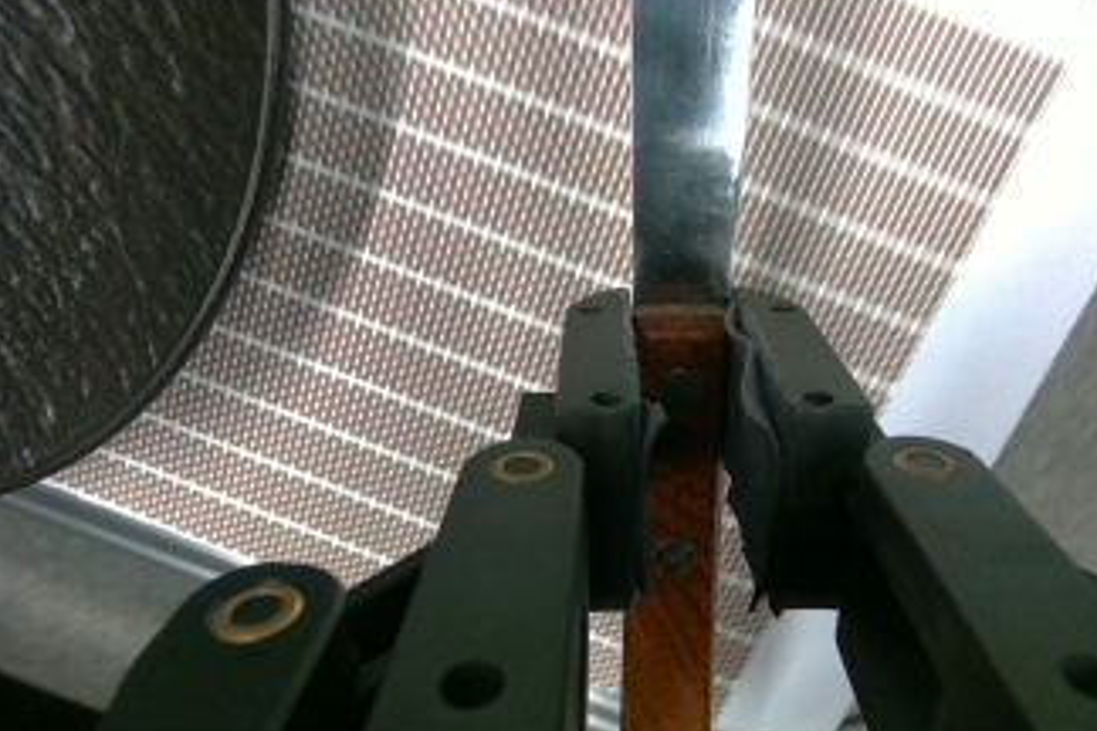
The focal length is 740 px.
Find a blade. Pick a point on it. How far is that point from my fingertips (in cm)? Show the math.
Where the fingertips would meet: at (662, 357), depth ≈ 10.8 cm
Blade: at (692, 18), depth ≈ 8.8 cm
Forward = object depth − fingertip depth = 8.8 − 10.8 = -2.0 cm
Right of the fingertips ≈ 0.3 cm
Down from the fingertips ≈ -4.0 cm
Straight-line distance = √(forward² + right² + down²) = √((-2.0)² + 0.3² + (-4.0)²) = 4.5 cm
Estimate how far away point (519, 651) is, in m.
0.054
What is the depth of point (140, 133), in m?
0.125
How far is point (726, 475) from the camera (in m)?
0.099
